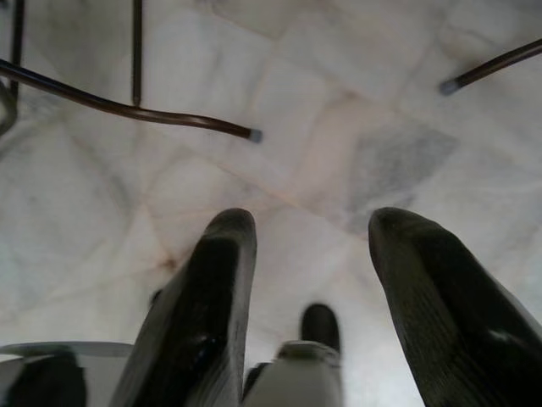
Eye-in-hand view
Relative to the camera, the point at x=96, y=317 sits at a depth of 0.696 metres.
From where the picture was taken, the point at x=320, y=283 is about 0.631 metres away.
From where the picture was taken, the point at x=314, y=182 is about 0.662 metres away.
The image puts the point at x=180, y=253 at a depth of 0.678 metres.
